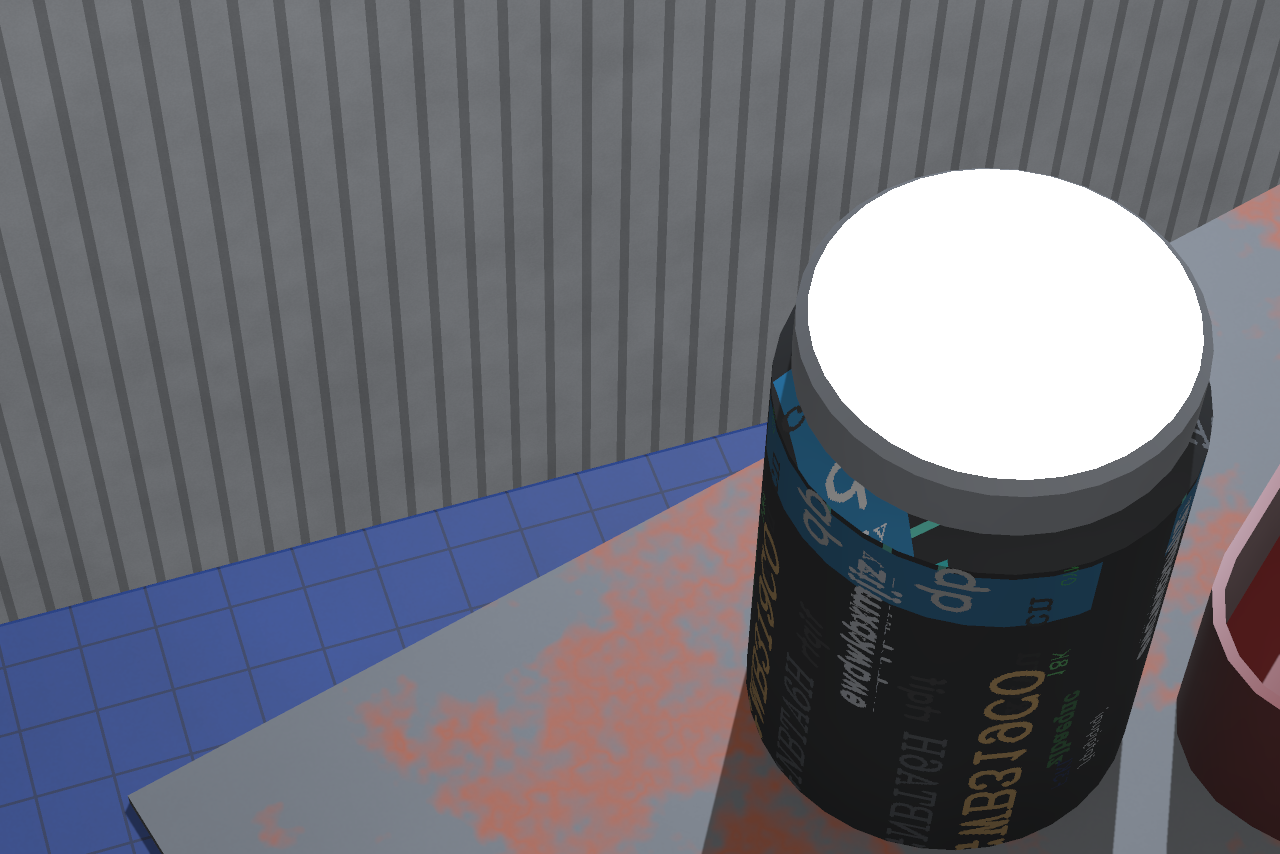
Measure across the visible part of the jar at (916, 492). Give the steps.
Physical size ≈ 7.4 cm
Edges: (765, 448), (1172, 568)
Size in pixels = sqrt((1172 - 765)^2 + (568 - 448)^2) = 424 px
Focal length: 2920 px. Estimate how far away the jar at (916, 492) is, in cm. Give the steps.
Depth = focal length * physical size / size in pixels = 2920 * 7.4 / 424 = 51.0 cm
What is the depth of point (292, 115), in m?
1.036
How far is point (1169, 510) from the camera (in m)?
0.489
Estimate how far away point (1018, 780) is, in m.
0.540
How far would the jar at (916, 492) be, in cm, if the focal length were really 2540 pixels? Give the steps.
Depth = focal length * physical size / size in pixels = 2540 * 7.4 / 424 = 44.3 cm
